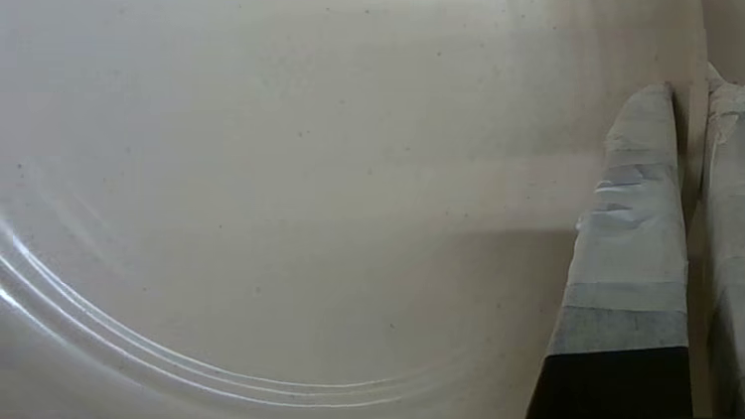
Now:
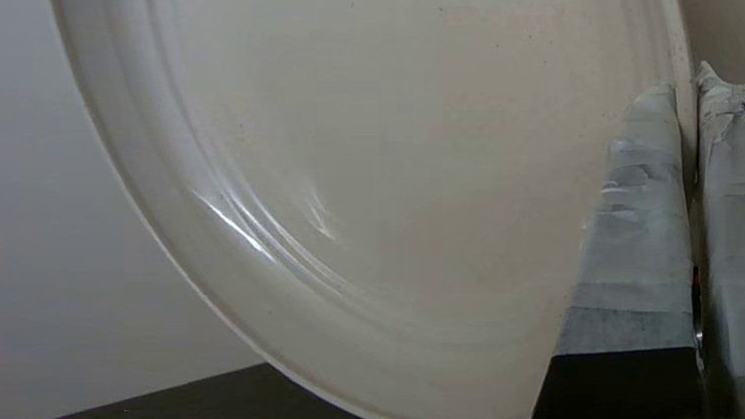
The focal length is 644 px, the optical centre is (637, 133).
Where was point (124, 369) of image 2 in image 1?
out of view
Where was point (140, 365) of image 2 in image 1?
out of view
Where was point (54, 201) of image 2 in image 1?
out of view
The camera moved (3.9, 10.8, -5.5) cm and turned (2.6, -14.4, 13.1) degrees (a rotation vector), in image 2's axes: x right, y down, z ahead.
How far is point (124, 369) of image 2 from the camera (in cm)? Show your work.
In image 1: out of view, so can't triangulate
Estimated depth ≈ 31.5 cm
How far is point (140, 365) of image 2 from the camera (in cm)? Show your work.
In image 1: out of view, so can't triangulate
Estimated depth ≈ 31.1 cm
